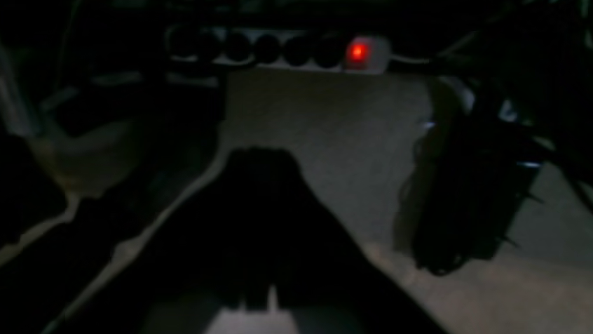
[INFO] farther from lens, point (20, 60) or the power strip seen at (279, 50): point (20, 60)
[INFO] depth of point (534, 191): 67.6 cm
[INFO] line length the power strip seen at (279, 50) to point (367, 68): 12.3 cm
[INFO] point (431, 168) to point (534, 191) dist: 16.8 cm
